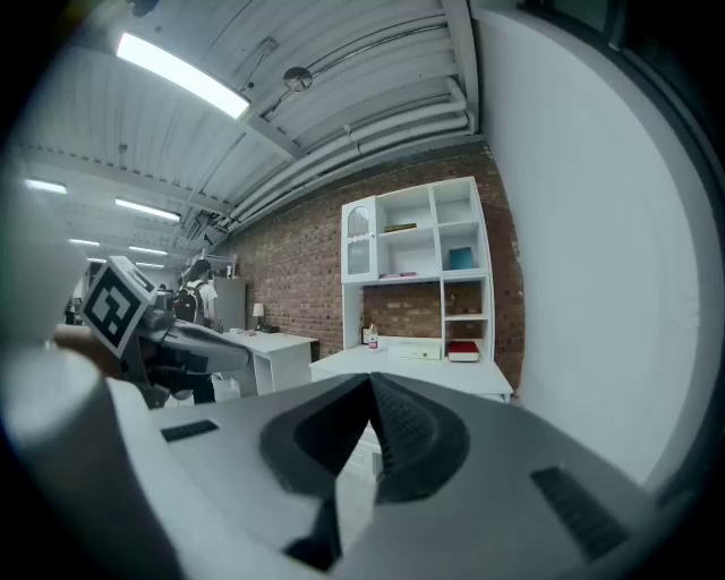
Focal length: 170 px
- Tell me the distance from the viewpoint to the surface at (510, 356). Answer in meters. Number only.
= 1.00
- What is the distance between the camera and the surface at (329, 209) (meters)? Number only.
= 1.84
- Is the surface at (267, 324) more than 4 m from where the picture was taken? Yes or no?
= No
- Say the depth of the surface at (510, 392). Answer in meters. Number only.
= 0.50
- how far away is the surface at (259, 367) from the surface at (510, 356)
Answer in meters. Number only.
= 2.12
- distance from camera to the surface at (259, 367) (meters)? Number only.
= 1.38
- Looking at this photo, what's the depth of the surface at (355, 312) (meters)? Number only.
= 1.42
